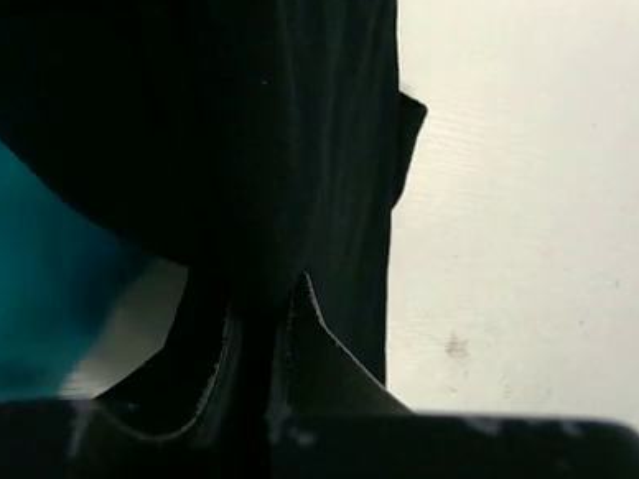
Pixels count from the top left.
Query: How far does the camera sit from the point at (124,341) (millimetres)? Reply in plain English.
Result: The point at (124,341) sits 285 millimetres from the camera.
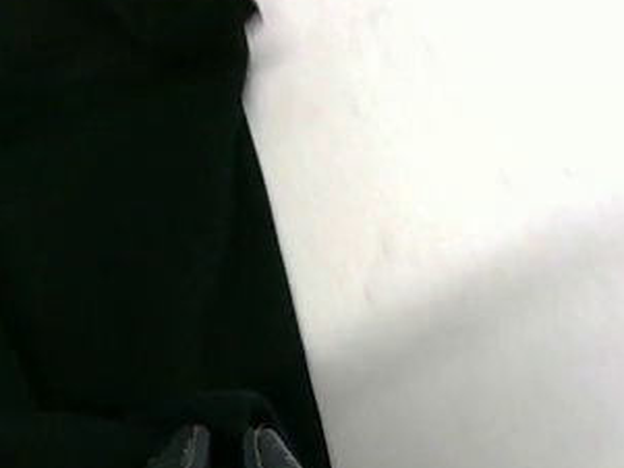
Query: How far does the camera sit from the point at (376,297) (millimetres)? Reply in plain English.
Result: The point at (376,297) sits 243 millimetres from the camera.
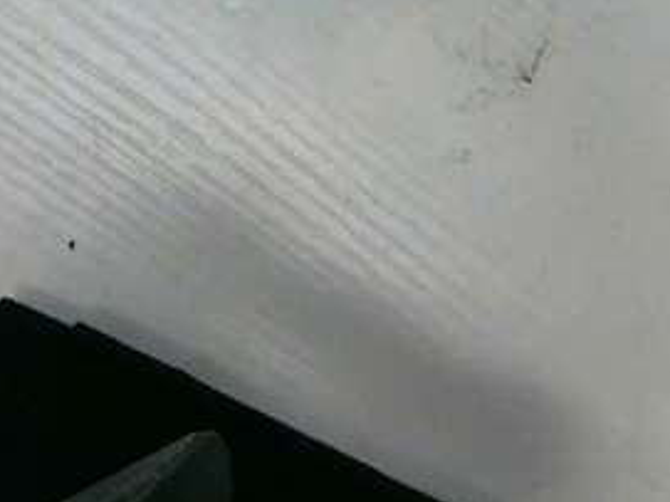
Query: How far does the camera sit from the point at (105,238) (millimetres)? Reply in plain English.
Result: The point at (105,238) sits 191 millimetres from the camera.
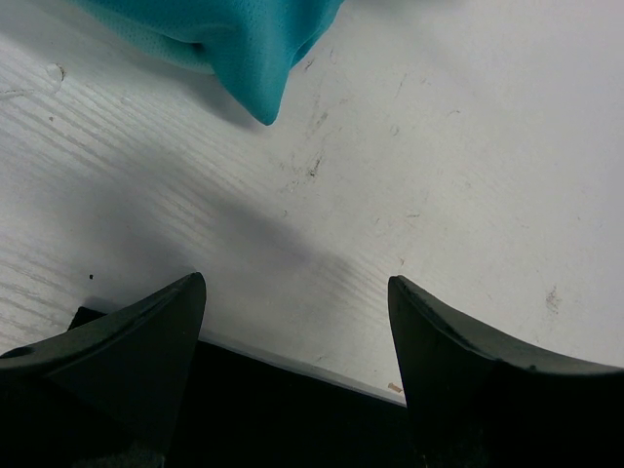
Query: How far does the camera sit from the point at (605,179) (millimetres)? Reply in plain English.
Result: The point at (605,179) sits 255 millimetres from the camera.
